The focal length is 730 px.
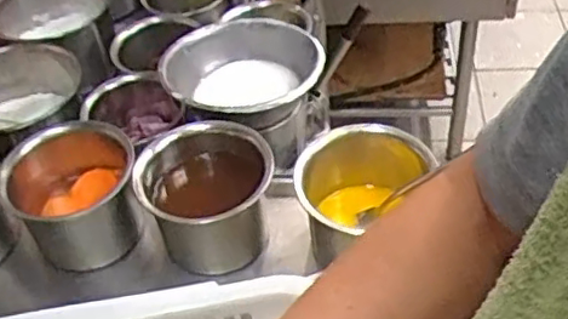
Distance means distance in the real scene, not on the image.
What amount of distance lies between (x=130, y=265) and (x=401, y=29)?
919 mm

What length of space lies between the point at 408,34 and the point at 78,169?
93.2 cm

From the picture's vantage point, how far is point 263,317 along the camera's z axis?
1.585ft

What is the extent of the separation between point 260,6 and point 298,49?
127 millimetres

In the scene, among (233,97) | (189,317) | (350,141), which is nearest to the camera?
(189,317)

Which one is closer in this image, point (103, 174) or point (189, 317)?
point (189, 317)

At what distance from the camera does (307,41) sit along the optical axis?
75.8 cm

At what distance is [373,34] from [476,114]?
565 millimetres

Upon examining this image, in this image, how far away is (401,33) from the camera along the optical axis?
4.688 ft

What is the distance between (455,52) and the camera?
153.0 centimetres

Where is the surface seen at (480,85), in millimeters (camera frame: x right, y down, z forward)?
(492, -185, 1815)

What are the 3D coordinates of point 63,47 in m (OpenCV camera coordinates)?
(-0.246, -0.125, 0.820)

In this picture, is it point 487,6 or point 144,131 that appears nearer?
point 144,131

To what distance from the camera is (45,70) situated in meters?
0.836

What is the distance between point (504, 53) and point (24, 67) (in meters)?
1.370

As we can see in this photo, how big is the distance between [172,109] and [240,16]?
132 mm

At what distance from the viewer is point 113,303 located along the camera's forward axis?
1.559 ft

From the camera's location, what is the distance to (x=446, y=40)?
1495 millimetres

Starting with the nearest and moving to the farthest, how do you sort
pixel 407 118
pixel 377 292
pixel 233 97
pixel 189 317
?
pixel 377 292, pixel 189 317, pixel 233 97, pixel 407 118

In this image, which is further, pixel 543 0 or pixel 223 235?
pixel 543 0

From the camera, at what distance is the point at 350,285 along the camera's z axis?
36.3cm

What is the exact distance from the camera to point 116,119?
2.656 feet

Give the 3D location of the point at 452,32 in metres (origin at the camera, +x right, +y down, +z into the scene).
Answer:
(0.343, -0.259, 1.476)
